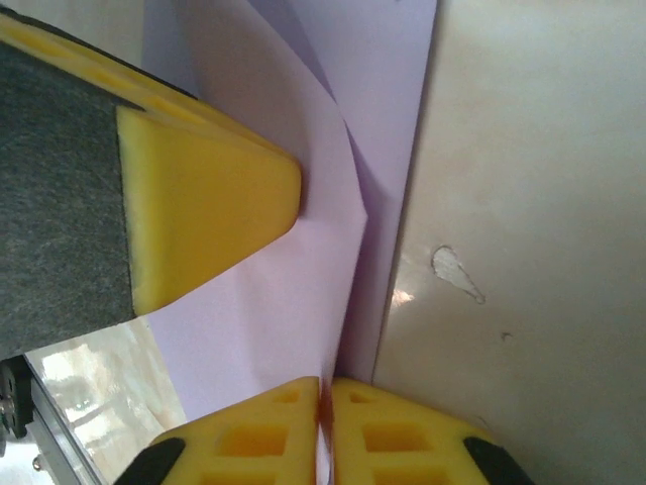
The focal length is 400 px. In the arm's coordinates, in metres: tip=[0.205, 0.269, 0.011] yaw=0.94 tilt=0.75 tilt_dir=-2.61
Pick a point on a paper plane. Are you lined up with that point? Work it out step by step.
Paper plane: pixel (304, 304)
Going straight down, the gripper lands at: (332, 392)
Gap right in the picture: about -0.008 m
Gap up in the picture: about 0.020 m
Picture right, in the arm's axes = (cos(yaw), sin(yaw)) = (cos(0.94), sin(0.94)) = (0.590, 0.808)
Picture up, in the arm's axes = (-sin(yaw), cos(yaw)) = (-0.808, 0.590)
Move = gap right * picture right + gap up * picture up = -0.008 * (0.590, 0.808) + 0.020 * (-0.808, 0.590) = (-0.021, 0.005) m
Goal = tip + move = (0.205, 0.269) + (-0.021, 0.005) = (0.184, 0.274) m
Distance to move = sqrt((-0.021)^2 + 0.005^2) = 0.022 m
Lined up (within 0.02 m)? 0.022 >= 0.02, so no
